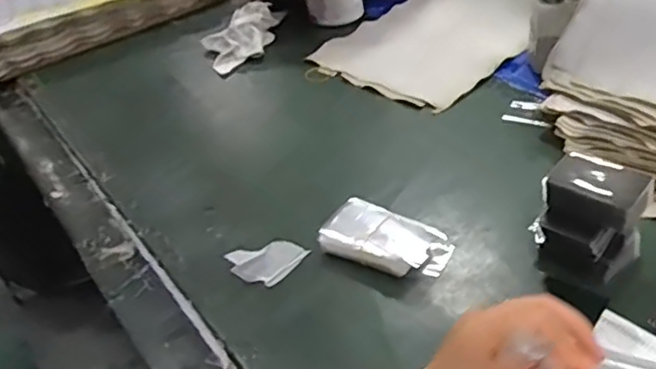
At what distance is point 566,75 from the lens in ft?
2.620

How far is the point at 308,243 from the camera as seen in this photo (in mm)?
701

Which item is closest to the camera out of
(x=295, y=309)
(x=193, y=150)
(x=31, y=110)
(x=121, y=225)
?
(x=295, y=309)

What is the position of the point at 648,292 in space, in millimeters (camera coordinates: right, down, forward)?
(300, 100, 543)

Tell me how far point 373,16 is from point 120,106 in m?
0.449

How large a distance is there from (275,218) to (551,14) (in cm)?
47.3

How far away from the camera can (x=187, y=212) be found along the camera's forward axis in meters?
0.784

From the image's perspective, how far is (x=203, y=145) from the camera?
0.910 meters

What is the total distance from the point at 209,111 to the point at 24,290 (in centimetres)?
118.2

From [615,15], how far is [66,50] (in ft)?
2.961

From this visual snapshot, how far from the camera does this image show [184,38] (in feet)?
3.904

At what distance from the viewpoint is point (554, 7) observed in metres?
0.849

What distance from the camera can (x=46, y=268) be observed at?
1.885 meters

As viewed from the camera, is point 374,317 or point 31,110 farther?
point 31,110

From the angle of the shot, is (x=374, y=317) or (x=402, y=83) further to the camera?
(x=402, y=83)

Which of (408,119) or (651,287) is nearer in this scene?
(651,287)

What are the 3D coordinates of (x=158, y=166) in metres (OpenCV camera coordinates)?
(-0.210, -0.021, 0.878)

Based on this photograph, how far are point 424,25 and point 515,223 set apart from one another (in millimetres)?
520

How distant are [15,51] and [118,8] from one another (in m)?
0.189

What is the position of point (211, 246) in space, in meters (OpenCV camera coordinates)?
(-0.124, 0.070, 0.735)

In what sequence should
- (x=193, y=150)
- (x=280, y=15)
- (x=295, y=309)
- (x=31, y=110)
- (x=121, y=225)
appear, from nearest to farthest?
(x=295, y=309), (x=121, y=225), (x=193, y=150), (x=31, y=110), (x=280, y=15)

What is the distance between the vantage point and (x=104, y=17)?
49.23 inches

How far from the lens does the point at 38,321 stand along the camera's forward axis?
1894mm
